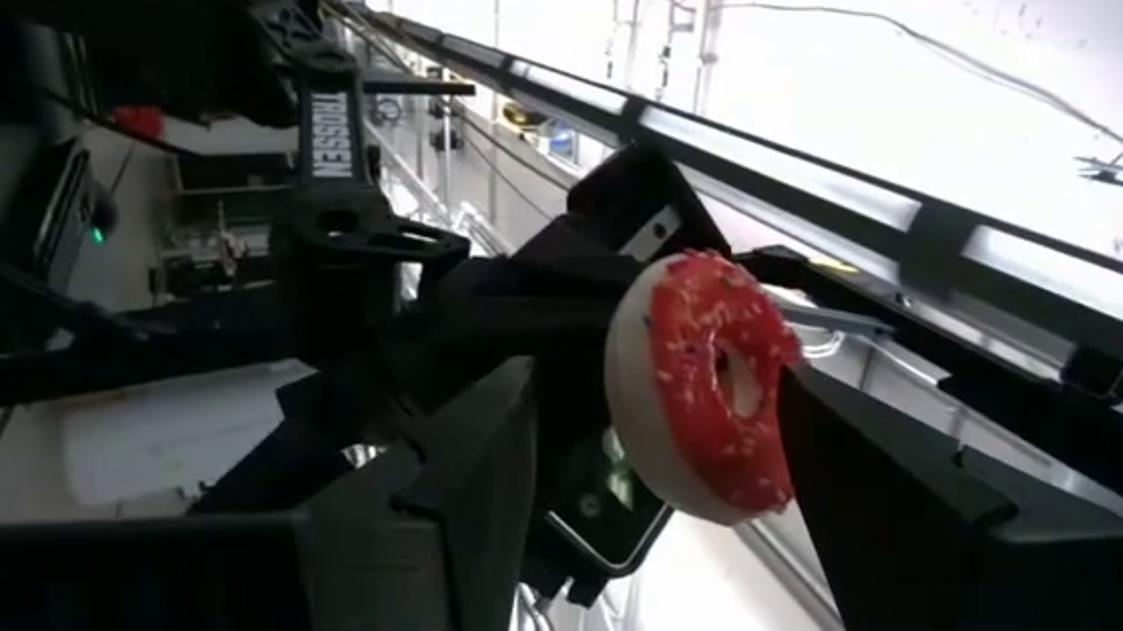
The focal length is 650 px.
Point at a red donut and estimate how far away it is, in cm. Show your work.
Pixel: (704, 342)
Opposite edges: (693, 513), (708, 254)
Span in pixels = √((708 − 693)² + (513 − 254)²) = 259 px
Physical span ≈ 4.8 cm
Depth = focal length × physical span ÷ span in pixels = 650 × 4.8 ÷ 259 = 12.0 cm
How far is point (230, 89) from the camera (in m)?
0.430
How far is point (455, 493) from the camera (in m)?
0.062
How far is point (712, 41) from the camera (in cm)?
291.0
